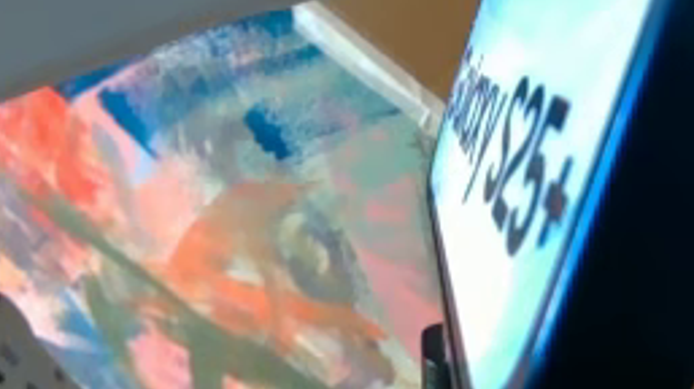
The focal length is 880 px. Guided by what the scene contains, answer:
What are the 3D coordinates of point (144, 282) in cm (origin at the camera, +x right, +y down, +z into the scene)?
(-24.5, 10.9, 109.9)

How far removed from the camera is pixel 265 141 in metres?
0.93

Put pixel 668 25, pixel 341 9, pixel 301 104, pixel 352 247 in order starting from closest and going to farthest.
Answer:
1. pixel 668 25
2. pixel 341 9
3. pixel 301 104
4. pixel 352 247

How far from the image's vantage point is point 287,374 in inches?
44.28

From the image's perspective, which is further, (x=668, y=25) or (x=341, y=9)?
(x=341, y=9)

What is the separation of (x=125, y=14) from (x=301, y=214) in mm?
760

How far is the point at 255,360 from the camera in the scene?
3.699 ft

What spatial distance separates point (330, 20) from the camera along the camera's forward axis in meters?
0.83

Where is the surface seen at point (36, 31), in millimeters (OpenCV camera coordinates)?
(-74, -39, 222)

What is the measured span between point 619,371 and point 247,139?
0.91 metres

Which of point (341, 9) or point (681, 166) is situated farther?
point (341, 9)

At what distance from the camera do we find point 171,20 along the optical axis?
21.8cm

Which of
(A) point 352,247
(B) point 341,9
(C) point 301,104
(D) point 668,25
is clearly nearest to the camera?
(D) point 668,25

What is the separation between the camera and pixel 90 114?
0.98 metres

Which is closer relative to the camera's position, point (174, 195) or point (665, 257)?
point (665, 257)

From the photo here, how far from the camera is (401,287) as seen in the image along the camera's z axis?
996mm

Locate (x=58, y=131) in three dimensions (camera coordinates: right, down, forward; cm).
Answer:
(-31.4, -6.9, 100.0)

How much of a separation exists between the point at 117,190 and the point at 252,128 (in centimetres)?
20.1

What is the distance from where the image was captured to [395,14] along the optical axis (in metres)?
0.80

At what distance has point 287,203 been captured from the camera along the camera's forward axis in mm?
971

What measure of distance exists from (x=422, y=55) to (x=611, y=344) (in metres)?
0.79
